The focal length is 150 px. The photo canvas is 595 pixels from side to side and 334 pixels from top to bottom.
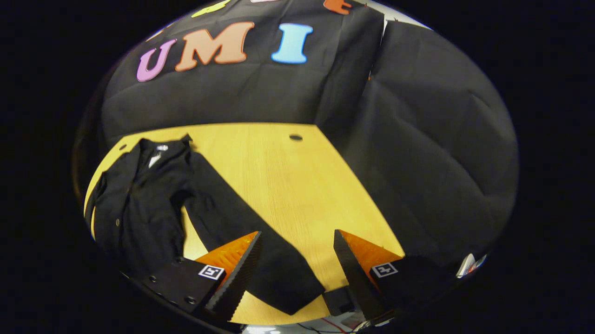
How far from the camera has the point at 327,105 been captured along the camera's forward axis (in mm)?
673

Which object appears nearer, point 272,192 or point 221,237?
point 221,237

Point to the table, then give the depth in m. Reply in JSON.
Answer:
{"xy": [298, 185], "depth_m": 0.355}

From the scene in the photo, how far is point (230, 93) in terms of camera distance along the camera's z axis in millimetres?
546

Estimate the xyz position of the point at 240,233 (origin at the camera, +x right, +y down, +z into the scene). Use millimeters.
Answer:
(-90, 97, 230)

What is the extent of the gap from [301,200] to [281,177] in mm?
86

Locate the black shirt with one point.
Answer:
(135, 199)

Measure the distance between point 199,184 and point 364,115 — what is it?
871 mm

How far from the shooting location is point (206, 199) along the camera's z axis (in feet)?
0.862

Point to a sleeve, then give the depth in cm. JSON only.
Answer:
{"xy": [241, 232], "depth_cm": 23.2}

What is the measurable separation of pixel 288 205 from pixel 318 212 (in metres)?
0.063

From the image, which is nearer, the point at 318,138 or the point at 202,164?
the point at 202,164

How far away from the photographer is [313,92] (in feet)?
1.986

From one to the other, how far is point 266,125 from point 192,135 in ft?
1.060

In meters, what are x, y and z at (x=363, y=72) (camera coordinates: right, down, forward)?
(0.386, -0.695, 0.583)

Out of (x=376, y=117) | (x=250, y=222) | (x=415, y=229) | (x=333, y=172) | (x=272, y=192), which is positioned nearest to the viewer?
(x=250, y=222)

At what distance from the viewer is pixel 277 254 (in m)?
0.213

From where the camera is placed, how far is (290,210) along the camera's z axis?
29.6 centimetres

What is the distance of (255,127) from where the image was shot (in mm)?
592

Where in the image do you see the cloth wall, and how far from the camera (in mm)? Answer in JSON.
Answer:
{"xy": [418, 139], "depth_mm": 483}

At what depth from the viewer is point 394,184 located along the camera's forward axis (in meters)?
0.625
